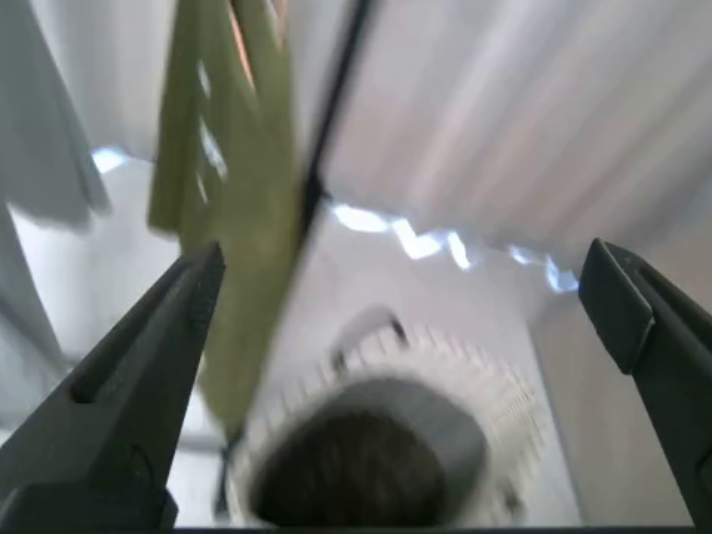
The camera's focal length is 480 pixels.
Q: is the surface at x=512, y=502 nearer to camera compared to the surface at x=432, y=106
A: Yes.
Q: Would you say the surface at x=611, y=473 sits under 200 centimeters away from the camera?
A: Yes.
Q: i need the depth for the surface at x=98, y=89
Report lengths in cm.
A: About 123.0 centimeters.
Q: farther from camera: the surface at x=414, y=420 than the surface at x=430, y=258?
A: No.
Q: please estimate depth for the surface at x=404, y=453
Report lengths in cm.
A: About 105.9 centimeters.
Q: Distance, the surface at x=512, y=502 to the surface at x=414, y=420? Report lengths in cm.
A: About 36.2 centimeters.
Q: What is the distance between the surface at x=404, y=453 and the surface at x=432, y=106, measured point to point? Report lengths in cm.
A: About 83.7 centimeters.
